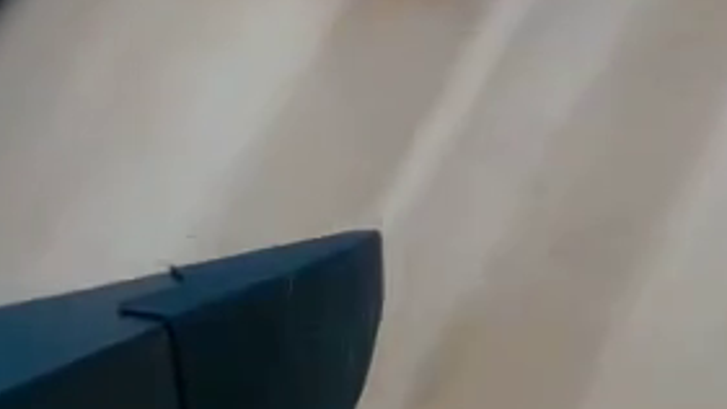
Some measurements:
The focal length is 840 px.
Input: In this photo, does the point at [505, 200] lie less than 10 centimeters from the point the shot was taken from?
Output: No.
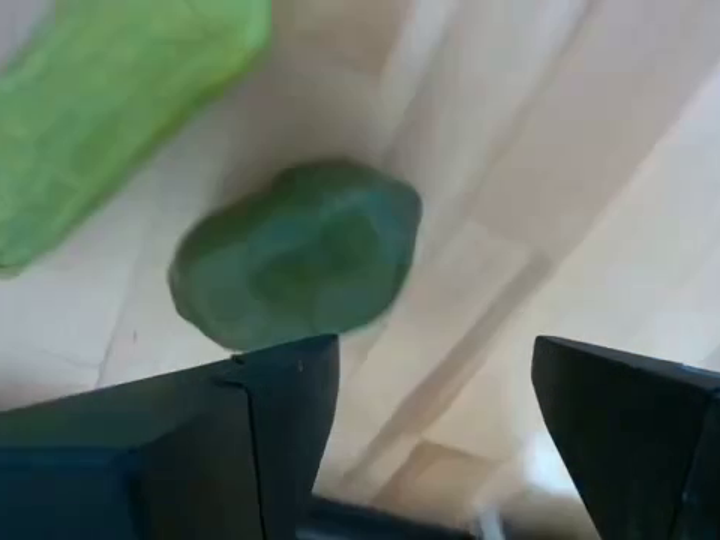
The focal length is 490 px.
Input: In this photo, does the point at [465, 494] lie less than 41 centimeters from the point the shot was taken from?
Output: Yes.
